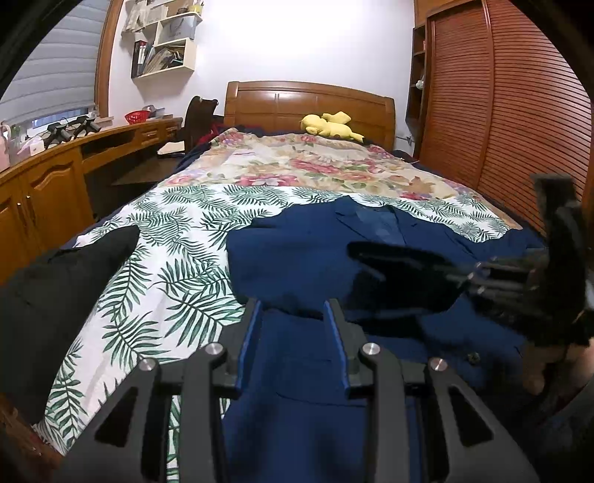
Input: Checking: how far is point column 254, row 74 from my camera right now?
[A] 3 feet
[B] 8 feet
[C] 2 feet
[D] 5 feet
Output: D
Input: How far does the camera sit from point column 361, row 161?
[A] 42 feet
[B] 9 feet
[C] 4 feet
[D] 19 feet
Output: C
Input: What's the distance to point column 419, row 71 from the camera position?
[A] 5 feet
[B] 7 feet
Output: A
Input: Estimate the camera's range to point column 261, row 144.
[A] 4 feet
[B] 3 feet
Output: A
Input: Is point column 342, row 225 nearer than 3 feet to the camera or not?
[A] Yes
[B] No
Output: A
